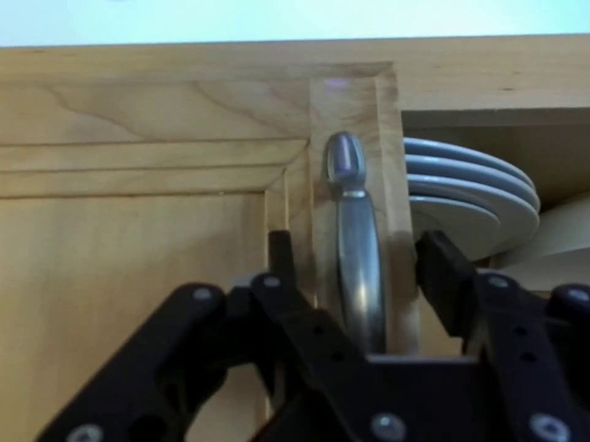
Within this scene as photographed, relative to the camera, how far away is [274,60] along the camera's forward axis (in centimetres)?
22.0

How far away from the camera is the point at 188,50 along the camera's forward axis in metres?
0.22

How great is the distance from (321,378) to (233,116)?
13.4 cm

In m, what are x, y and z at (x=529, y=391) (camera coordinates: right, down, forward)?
(0.039, 0.029, 0.077)

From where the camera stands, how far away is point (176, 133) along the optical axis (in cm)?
18.8

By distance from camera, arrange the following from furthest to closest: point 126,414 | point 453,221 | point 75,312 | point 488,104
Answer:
point 453,221
point 488,104
point 75,312
point 126,414

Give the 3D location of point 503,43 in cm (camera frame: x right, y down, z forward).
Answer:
(10.3, -8.8, 22.8)

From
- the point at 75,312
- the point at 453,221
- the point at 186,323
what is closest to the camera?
the point at 186,323

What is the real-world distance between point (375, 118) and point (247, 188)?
6.0 centimetres

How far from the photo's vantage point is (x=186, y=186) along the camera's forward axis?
18.9 centimetres

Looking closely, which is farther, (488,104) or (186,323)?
(488,104)

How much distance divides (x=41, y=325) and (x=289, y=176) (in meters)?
0.12

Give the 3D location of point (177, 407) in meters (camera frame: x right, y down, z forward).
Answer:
(-0.026, 0.041, 0.098)

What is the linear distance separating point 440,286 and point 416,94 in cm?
10.9

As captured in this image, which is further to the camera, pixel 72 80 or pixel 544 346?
pixel 72 80

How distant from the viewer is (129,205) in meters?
0.19

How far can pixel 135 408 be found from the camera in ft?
0.26

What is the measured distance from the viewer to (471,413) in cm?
8.3

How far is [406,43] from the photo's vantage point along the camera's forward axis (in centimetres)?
22.7

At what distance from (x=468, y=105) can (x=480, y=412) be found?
16.9 cm

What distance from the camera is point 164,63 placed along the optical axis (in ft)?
0.72

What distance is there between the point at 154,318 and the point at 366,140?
11.3 cm
